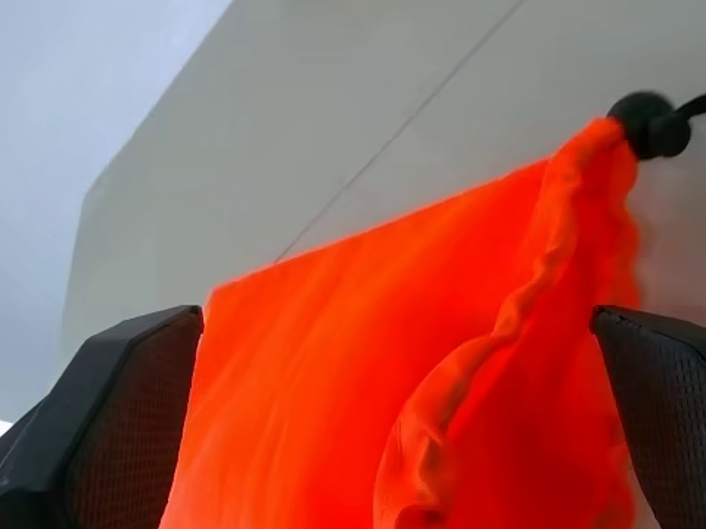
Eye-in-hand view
In terms of distance to the camera, between the point at <193, 332> and the point at <686, 448> the larger belongs to the point at <193, 332>.
Behind the point at <49, 526>, at a greater camera distance, sits the point at <307, 304>, by 19.8 cm.
